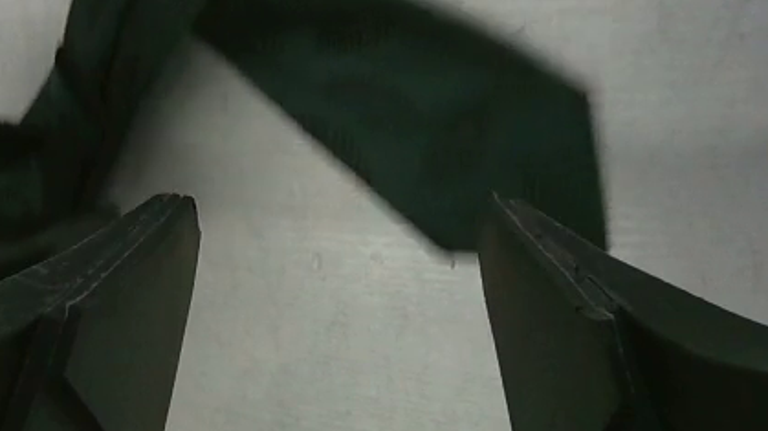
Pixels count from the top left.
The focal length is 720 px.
The gap between the jaw tips and the dark green leaf-printed fabric necktie near <437, 112> is about 0.104 m.
